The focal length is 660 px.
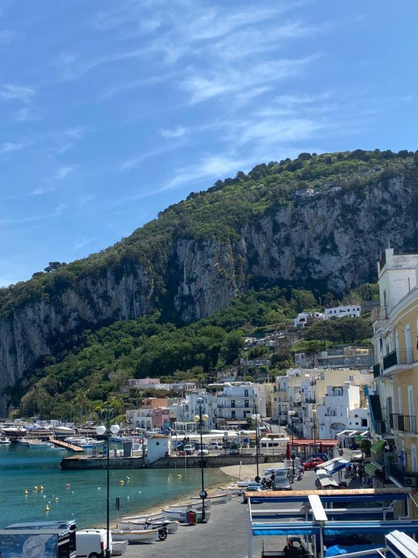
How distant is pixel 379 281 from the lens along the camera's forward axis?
30172mm

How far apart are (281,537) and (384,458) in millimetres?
5722

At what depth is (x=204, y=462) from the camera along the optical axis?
217 ft

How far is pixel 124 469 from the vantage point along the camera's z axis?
69.1 metres

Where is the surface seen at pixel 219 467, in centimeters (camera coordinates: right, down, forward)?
(104, 1859, 6525)

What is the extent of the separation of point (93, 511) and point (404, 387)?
25.9 m

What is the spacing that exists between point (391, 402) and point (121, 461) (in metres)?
46.7

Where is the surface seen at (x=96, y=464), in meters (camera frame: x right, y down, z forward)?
(-12.13, 19.97, 71.25)

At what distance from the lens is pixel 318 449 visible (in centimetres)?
6066

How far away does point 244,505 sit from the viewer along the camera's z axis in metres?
34.6

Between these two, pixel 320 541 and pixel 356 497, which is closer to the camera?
pixel 320 541

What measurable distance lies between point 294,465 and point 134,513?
1289 centimetres

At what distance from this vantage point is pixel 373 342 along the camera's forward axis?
35906mm

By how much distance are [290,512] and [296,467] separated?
28.1 metres

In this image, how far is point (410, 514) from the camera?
829 inches

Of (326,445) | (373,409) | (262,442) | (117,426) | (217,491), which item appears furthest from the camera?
(262,442)

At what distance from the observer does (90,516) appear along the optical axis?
4066cm

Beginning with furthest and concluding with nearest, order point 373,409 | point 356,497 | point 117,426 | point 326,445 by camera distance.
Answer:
point 326,445
point 373,409
point 117,426
point 356,497

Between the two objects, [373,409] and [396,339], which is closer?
[396,339]

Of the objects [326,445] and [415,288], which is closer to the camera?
[415,288]

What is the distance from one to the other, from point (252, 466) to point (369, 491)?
152 ft

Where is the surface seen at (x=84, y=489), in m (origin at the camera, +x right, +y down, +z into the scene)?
(-10.29, 17.37, 54.69)

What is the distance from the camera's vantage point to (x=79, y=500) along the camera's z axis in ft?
158
